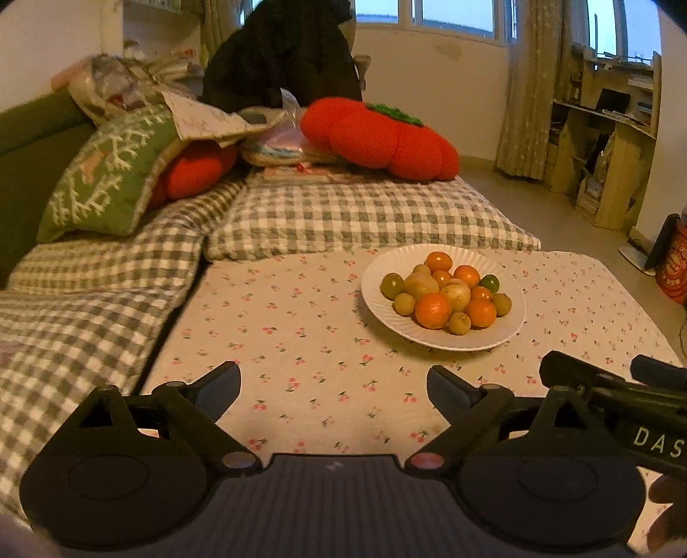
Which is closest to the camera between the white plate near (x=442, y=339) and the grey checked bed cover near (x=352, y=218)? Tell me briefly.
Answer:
Should be the white plate.
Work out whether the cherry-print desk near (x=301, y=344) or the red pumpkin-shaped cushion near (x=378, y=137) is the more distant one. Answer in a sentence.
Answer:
The more distant is the red pumpkin-shaped cushion.
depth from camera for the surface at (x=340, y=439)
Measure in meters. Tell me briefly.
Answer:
Maybe 0.271m.
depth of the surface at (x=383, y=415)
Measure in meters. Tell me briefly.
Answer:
Depth: 0.290m.
